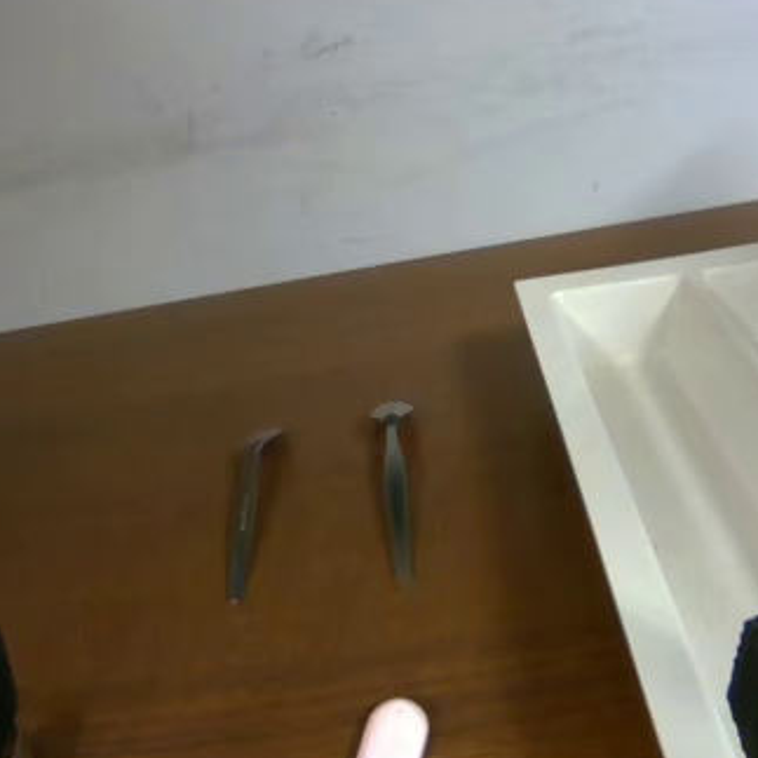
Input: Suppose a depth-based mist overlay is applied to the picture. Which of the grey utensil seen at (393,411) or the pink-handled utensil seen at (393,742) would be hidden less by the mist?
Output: The pink-handled utensil
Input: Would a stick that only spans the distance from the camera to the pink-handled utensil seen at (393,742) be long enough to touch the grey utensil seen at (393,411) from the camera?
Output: No
